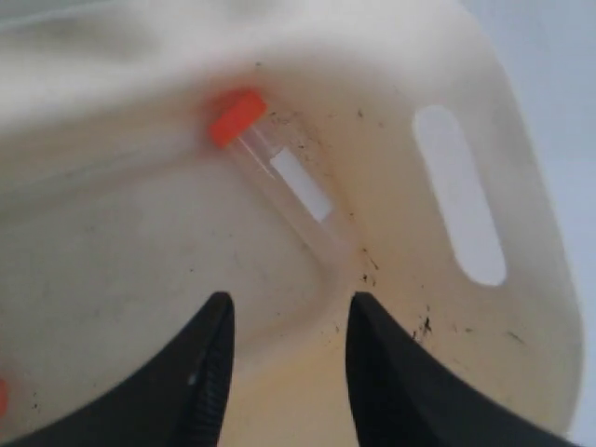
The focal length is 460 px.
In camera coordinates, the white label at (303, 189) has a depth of 0.271 m.
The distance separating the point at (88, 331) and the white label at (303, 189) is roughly 0.136 m.
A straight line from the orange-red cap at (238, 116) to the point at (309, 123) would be 0.040 m long.
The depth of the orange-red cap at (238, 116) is 0.251 m.
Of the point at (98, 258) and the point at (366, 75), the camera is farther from the point at (98, 258).
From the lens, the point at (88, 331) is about 0.229 m away.
